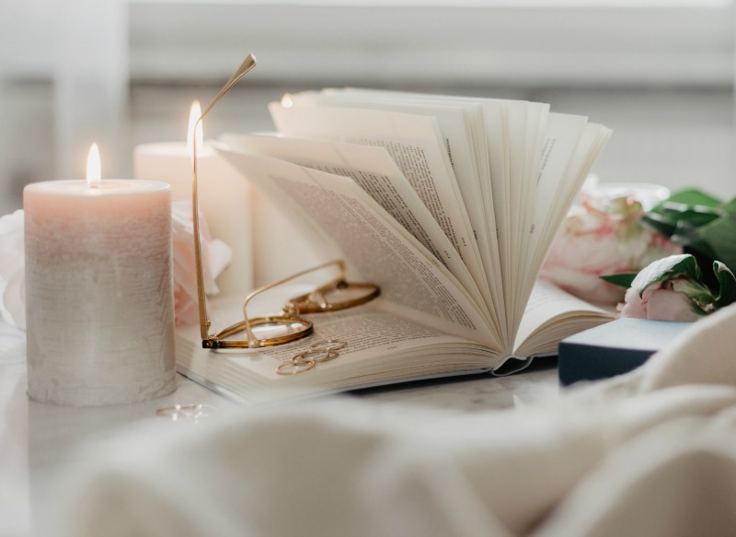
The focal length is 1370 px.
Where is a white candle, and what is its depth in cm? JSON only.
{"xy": [98, 291], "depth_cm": 60.6}
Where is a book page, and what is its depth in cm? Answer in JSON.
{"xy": [353, 363], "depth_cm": 63.6}
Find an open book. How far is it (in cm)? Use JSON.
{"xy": [417, 233], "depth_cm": 67.7}
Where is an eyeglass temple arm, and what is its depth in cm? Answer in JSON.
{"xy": [194, 195], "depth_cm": 67.2}
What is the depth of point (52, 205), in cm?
60.7
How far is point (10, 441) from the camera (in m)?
0.582
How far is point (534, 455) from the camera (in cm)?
43.1
